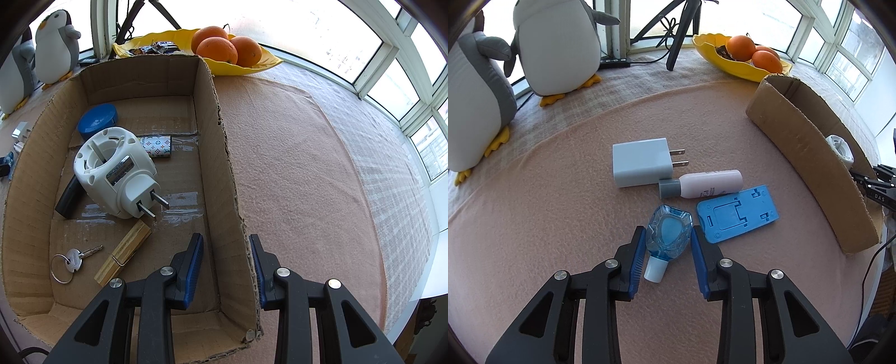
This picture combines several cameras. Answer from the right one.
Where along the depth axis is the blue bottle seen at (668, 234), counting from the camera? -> 4.5 inches.
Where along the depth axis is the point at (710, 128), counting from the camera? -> 7.4 inches.
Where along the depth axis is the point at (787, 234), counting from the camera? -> 5.4 inches.
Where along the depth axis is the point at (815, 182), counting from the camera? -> 5.9 inches.
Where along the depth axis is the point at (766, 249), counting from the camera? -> 5.1 inches.
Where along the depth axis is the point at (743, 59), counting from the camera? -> 11.3 inches.
